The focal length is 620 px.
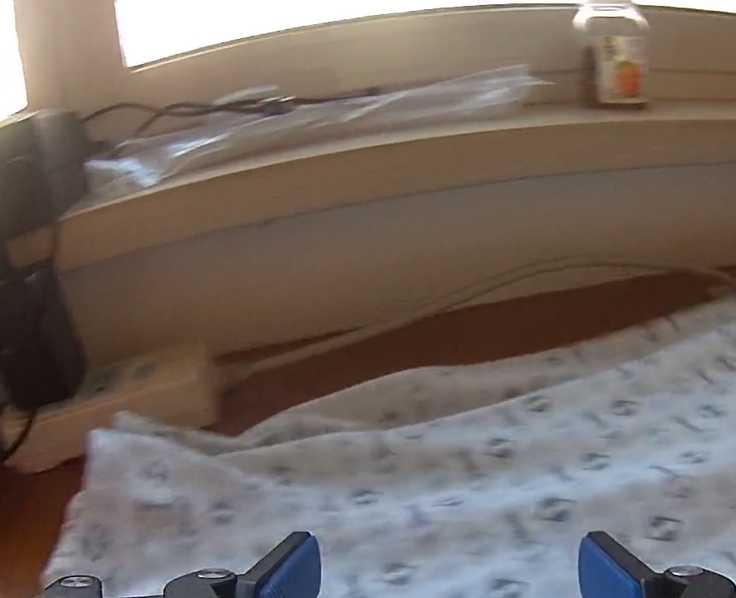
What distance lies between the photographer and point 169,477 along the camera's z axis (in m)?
0.213

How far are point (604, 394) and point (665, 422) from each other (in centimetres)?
3.1

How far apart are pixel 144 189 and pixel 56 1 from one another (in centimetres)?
20.5

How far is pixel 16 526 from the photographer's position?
0.245m

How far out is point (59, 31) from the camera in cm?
38.3

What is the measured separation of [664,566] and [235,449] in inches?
6.45

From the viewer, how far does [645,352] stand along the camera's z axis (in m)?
0.270

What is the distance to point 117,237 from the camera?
1.002 ft

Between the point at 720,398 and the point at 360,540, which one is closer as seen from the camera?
the point at 360,540

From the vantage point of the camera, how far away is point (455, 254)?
36.2 cm

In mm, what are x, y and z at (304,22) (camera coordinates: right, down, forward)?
(-51, -202, 423)

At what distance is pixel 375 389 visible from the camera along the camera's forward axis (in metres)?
0.268

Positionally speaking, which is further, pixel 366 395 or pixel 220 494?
pixel 366 395

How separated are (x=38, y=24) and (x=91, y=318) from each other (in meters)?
0.237

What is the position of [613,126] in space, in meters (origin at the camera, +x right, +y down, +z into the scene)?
(0.128, -0.097, 0.310)

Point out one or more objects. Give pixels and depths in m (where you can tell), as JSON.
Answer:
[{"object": "power strip", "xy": [122, 399]}, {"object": "window sill", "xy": [520, 141]}, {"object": "jar", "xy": [614, 46], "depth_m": 0.355}, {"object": "patterned garment", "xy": [645, 458], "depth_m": 0.203}]

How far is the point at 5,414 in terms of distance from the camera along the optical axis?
0.292m

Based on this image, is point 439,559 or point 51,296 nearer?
point 439,559
